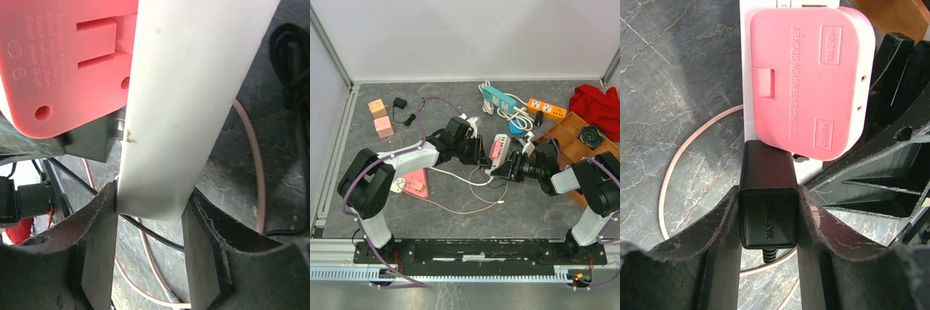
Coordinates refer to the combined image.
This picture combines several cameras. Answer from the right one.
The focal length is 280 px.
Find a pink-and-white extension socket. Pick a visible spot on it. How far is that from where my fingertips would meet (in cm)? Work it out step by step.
Where the fingertips would meet: pixel (769, 190), depth ~ 14.9 cm
Pink-and-white extension socket: pixel (808, 77), depth ~ 11.8 cm
Forward = object depth - fingertip depth = 11.8 - 14.9 = -3.1 cm
Right of the fingertips ~ 1.7 cm
Down from the fingertips ~ -5.2 cm
Distance = sqrt(forward**2 + right**2 + down**2) = sqrt((-3.1)**2 + 1.7**2 + (-5.2)**2) = 6.3 cm
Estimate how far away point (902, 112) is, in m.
0.19
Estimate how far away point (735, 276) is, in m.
0.09
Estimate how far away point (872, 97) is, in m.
0.19
